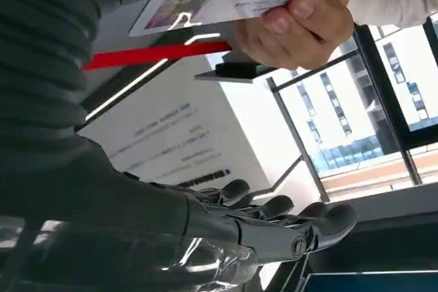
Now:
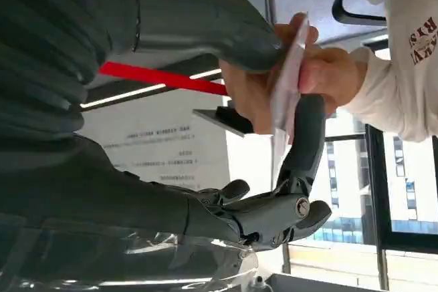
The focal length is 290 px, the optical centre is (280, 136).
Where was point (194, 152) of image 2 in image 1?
[203, 125]
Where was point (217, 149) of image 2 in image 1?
[223, 115]
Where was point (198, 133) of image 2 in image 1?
[199, 106]
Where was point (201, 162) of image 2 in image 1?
[213, 132]
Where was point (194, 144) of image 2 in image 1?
[200, 118]
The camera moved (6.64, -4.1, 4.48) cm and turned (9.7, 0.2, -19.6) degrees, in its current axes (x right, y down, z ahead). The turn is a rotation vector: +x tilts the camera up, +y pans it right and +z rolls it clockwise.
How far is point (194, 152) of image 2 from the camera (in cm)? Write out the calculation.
Match in image 1: (203, 125)
Lens distortion: small
Corrected for the turn = (203, 125) rotated by (-9.7, -0.2, 19.6) degrees = (202, 148)
Disparity in x = 202 - 194 = 8 px, too small to triangulate
Depth by eye: about 285.9 cm
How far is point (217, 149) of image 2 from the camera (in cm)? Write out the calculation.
Match in image 1: (223, 115)
Lens distortion: small
Corrected for the turn = (223, 115) rotated by (-9.7, -0.2, 19.6) degrees = (224, 145)
Disparity in x = 224 - 217 = 7 px, too small to triangulate
Depth by eye: about 275.5 cm
